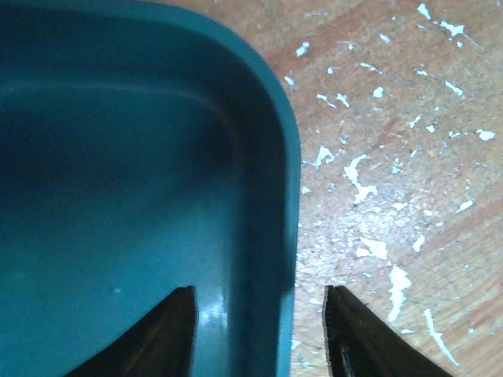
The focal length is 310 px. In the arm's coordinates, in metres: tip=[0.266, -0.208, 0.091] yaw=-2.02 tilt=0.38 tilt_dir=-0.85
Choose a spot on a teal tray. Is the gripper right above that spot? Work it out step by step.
Teal tray: pixel (151, 149)
Spot straight below the gripper: (239, 241)
Error right in the picture: about -0.045 m
Error up in the picture: about 0.049 m
Picture right, in the arm's axes = (cos(yaw), sin(yaw)) = (cos(-2.02), sin(-2.02)) = (-0.434, -0.901)
Picture up, in the arm's axes = (-sin(yaw), cos(yaw)) = (0.901, -0.434)
Move = error right * picture right + error up * picture up = -0.045 * (-0.434, -0.901) + 0.049 * (0.901, -0.434) = (0.064, 0.019) m
Goal = tip + move = (0.266, -0.208) + (0.064, 0.019) = (0.330, -0.189) m
Length of the move = sqrt(0.064^2 + 0.019^2) = 0.067 m
Lined up (within 0.02 m)? 0.067 >= 0.02, so no
